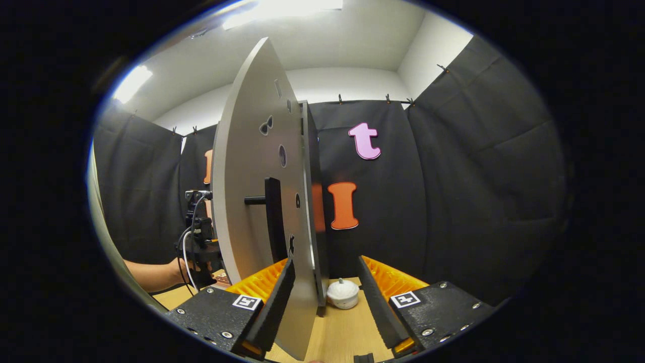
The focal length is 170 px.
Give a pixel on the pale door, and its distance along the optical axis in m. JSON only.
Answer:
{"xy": [250, 148], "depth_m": 0.141}

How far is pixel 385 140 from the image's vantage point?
0.699 m

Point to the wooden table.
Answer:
[342, 333]

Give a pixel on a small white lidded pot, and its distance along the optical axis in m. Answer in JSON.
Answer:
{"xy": [343, 294], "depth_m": 0.401}

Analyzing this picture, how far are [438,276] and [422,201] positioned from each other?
0.429 metres

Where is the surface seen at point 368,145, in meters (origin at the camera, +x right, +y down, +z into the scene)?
(0.204, -0.204, 0.699)

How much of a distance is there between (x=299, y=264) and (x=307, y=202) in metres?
0.162

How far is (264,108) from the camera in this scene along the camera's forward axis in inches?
6.81

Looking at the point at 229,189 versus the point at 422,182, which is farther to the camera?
the point at 422,182

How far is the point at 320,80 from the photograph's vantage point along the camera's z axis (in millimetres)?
1281

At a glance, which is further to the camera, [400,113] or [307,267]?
[400,113]

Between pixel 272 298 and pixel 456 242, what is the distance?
0.725 m

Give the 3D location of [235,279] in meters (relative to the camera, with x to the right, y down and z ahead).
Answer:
(-0.070, 0.084, 0.093)

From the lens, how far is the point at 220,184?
10.0 cm

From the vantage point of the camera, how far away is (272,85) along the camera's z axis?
19.2cm

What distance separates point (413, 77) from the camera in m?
1.055

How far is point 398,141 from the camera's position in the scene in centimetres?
69.1

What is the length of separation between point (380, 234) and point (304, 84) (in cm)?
154.5

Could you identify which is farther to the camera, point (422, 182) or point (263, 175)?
point (422, 182)

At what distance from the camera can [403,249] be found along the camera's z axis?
0.628 metres
